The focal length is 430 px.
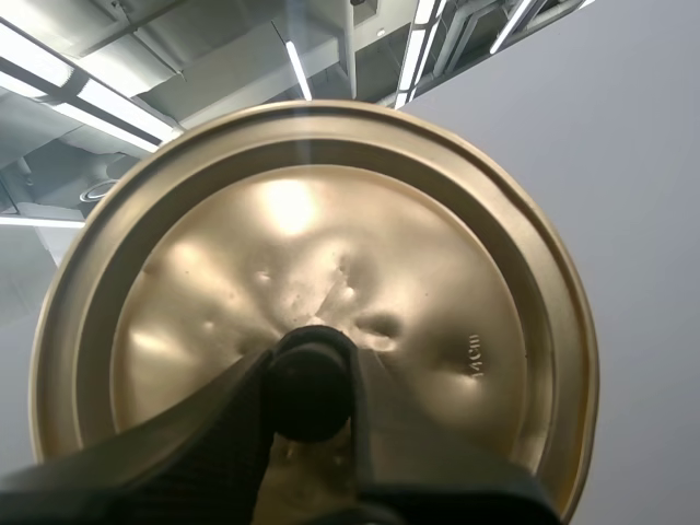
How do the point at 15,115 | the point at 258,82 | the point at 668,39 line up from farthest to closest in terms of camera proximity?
the point at 258,82
the point at 15,115
the point at 668,39

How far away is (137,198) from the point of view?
13.9 centimetres

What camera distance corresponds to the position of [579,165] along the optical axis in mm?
337

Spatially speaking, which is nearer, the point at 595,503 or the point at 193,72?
the point at 595,503

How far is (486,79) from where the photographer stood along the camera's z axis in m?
0.339

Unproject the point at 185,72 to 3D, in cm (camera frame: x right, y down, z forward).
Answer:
(-50.5, -54.7, 126.0)

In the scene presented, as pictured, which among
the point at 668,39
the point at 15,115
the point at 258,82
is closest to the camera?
the point at 668,39

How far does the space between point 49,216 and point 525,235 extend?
1.817 m

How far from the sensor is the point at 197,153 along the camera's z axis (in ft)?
0.459

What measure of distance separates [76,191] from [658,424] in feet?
5.646

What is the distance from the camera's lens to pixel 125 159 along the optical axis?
4.837 ft

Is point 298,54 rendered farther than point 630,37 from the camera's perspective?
Yes

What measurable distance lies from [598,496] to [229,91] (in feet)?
4.713

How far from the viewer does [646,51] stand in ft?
1.102

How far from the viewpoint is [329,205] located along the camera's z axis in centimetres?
14.5

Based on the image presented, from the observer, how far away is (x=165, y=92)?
1.295 metres

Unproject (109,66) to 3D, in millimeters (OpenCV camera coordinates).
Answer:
(-666, -517, 1147)

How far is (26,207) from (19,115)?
18.96 inches

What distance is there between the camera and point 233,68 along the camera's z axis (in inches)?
52.15

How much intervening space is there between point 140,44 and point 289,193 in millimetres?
1236

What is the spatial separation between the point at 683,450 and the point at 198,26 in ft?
4.271

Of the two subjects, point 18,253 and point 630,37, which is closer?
point 630,37

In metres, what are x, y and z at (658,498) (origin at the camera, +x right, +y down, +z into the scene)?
(0.251, 0.200, 0.351)
